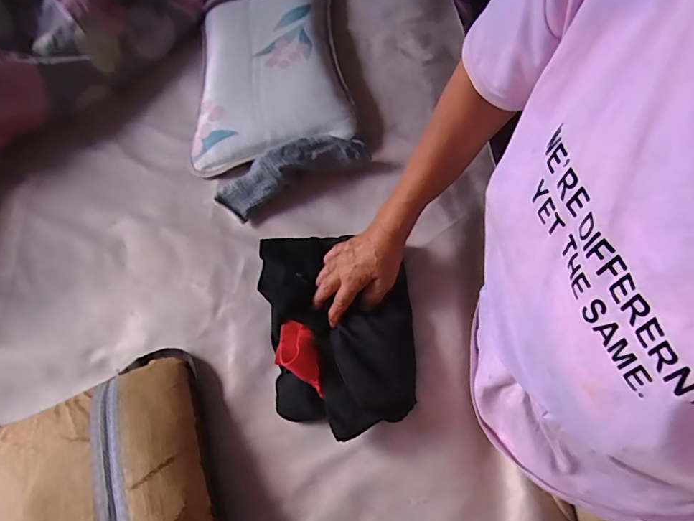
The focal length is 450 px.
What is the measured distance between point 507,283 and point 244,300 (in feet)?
1.246

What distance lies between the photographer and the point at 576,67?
23.1cm

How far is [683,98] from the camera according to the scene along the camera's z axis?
0.161 meters

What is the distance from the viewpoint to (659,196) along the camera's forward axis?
17.2cm

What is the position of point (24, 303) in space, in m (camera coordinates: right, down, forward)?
(-0.428, 0.058, 0.649)

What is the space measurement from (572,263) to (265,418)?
1.311 feet

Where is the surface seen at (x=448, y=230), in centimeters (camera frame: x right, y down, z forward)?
(14.1, -4.0, 60.6)

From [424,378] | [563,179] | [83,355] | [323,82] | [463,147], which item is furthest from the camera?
[323,82]

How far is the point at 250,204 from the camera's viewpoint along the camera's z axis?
0.650 meters

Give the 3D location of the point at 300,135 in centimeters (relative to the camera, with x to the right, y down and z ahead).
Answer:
(-6.6, -18.2, 67.4)

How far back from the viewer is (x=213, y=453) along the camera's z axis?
0.506 meters

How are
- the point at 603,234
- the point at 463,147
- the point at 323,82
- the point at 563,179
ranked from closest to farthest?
1. the point at 603,234
2. the point at 563,179
3. the point at 463,147
4. the point at 323,82

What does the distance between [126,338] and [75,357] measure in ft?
0.211

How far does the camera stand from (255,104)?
27.80 inches

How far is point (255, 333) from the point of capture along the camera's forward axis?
577mm

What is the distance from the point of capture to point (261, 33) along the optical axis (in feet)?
2.540

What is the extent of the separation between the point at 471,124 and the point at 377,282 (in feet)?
0.659

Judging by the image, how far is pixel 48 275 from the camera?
2.173 ft

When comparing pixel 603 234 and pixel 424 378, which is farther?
pixel 424 378

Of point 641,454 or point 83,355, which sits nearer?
point 641,454

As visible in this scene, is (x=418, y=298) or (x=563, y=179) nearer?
(x=563, y=179)

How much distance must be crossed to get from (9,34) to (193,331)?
0.589 m

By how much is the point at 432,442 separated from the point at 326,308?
198 mm
